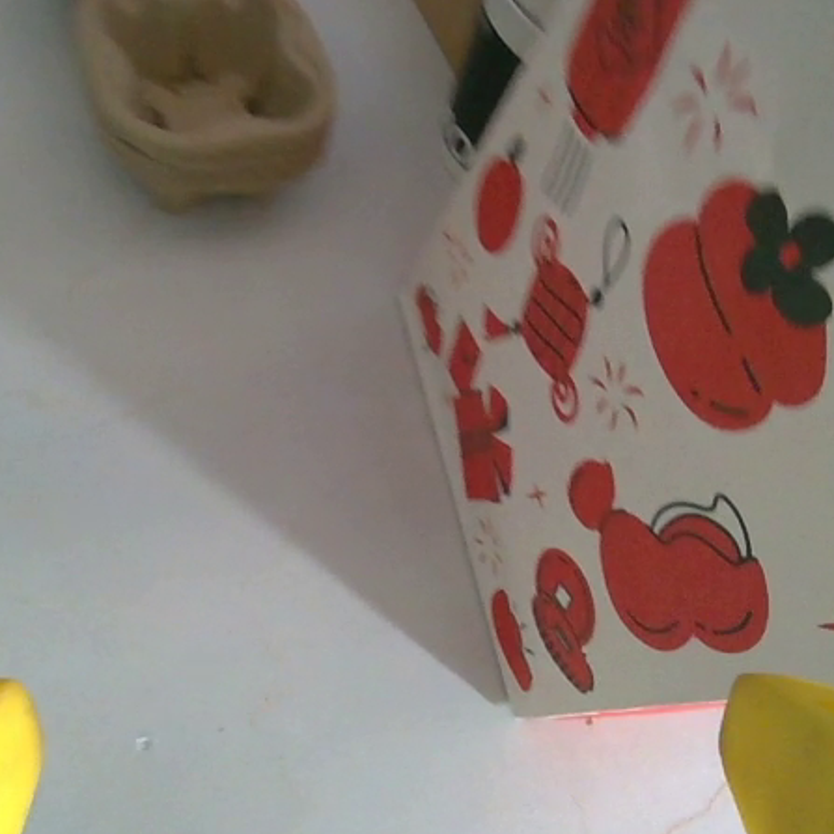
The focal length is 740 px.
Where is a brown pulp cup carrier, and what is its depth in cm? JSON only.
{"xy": [209, 88], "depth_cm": 35.9}
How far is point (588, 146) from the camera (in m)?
0.212
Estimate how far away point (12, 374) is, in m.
0.311
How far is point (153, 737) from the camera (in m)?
0.272
